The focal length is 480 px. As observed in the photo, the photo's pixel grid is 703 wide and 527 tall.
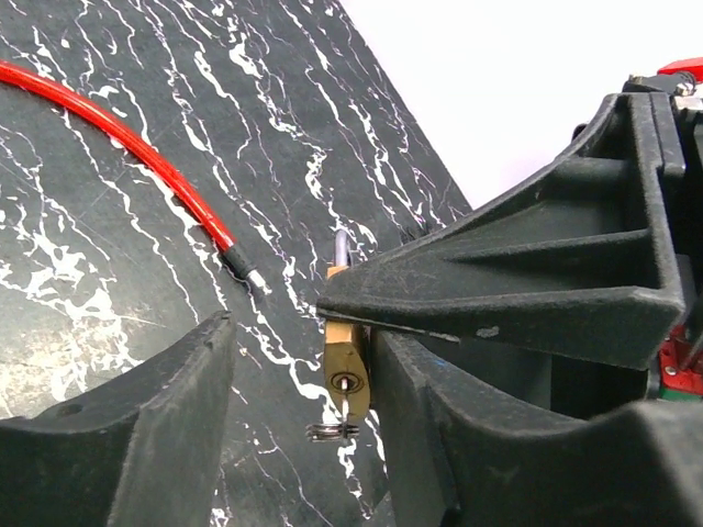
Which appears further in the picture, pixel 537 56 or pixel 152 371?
pixel 537 56

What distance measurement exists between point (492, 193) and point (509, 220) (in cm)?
55.3

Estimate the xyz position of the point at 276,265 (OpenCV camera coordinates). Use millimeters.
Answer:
(-66, 1, 406)

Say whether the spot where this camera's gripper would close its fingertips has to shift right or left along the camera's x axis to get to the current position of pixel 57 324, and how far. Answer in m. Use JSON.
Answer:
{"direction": "left", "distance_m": 0.166}

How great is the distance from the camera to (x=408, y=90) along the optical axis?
67.1 centimetres

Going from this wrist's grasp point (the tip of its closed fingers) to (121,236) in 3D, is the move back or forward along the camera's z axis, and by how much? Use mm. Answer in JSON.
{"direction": "forward", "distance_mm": 177}

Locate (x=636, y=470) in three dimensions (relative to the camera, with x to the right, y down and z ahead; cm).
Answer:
(2.1, 1.5, 3.6)

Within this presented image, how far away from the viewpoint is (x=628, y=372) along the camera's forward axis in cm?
13.0

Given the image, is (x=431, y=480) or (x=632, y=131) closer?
(x=431, y=480)

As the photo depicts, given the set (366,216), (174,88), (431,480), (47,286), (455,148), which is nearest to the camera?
(431,480)

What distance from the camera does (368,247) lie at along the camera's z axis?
1.618 ft

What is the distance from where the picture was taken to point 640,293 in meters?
0.097

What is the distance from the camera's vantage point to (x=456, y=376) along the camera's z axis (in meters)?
0.096

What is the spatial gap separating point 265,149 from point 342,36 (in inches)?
10.44

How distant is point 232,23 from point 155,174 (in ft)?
0.744

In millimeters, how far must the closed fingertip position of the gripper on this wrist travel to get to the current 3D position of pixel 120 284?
217

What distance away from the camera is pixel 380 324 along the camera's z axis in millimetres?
126

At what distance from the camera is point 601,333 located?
0.105m

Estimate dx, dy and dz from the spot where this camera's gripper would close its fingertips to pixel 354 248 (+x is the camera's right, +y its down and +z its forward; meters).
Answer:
(0.018, -0.034, 0.331)

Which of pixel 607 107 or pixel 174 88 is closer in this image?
pixel 607 107

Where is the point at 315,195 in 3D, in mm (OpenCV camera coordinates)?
(-36, -67, 472)

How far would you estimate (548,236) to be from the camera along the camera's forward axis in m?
0.137

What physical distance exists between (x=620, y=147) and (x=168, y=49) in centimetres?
40.0

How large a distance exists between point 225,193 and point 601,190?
12.49 inches

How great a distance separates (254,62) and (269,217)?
0.187 meters

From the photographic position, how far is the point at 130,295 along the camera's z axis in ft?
1.028

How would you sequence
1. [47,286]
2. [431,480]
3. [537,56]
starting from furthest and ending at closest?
[537,56]
[47,286]
[431,480]
